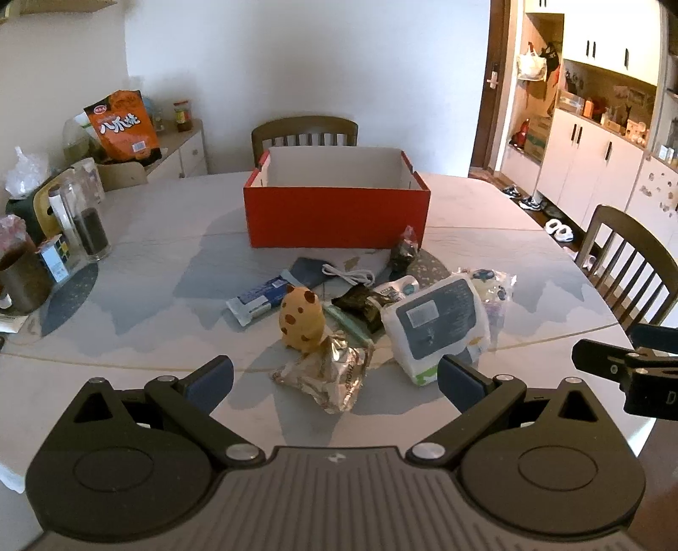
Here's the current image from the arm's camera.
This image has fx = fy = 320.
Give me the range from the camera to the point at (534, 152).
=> 88.7in
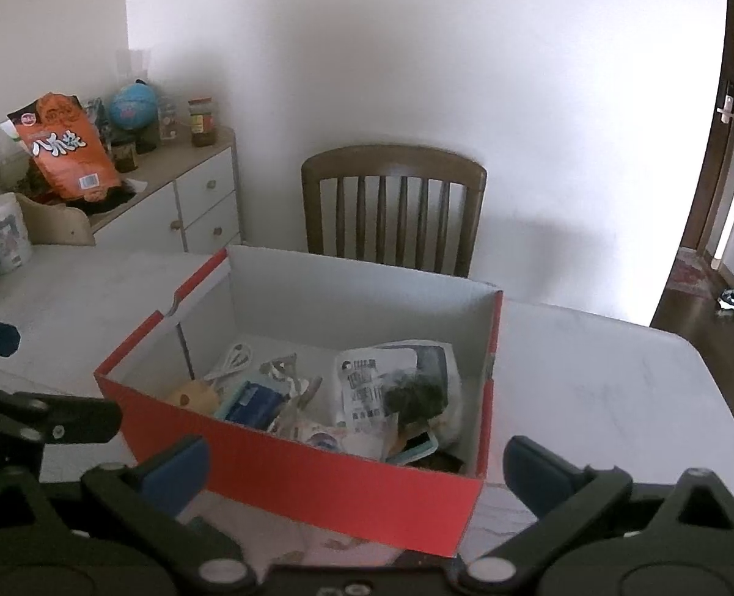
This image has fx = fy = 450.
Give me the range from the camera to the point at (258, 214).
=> 51.6in
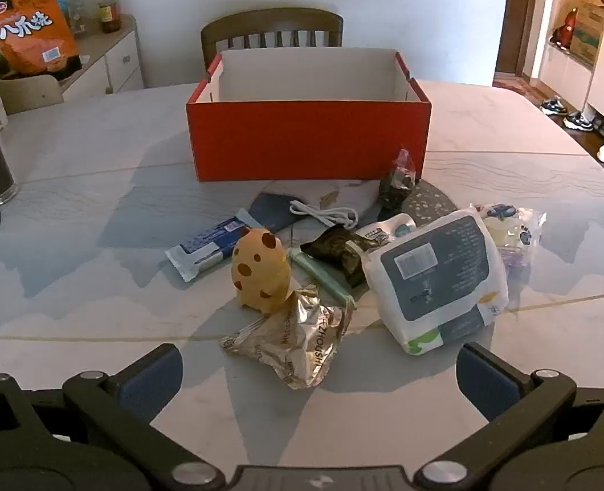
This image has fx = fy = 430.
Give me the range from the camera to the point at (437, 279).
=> 12.8in
